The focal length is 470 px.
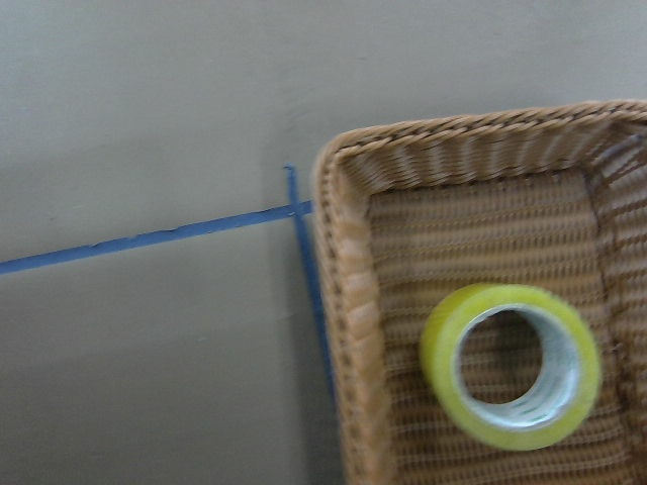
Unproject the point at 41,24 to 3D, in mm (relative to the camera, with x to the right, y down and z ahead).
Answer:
(-234, -184, 388)

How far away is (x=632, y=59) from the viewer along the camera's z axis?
1.229 feet

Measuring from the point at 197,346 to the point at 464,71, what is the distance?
30.5cm

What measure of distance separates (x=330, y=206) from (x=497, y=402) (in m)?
0.199

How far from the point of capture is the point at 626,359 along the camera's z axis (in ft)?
1.129

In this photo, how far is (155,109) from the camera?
38.2 centimetres

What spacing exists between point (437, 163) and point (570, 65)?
5.83 inches

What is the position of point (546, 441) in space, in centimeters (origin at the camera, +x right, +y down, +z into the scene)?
(14.4, 12.7, 30.4)

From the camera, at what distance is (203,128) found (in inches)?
14.94

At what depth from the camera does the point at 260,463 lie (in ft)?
1.179

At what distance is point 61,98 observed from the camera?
38.5 centimetres

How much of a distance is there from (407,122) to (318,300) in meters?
0.148

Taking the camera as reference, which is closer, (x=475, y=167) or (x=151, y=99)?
(x=475, y=167)

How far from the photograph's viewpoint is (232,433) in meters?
0.363

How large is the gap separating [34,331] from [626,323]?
1.487 feet

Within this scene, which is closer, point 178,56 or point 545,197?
point 545,197

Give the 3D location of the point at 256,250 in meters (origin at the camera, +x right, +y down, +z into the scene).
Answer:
(-0.053, 0.004, 0.370)

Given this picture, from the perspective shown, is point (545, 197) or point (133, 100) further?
point (133, 100)

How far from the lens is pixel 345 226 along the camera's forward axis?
0.319 metres

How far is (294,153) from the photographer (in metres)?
0.375

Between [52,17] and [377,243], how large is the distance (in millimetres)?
327
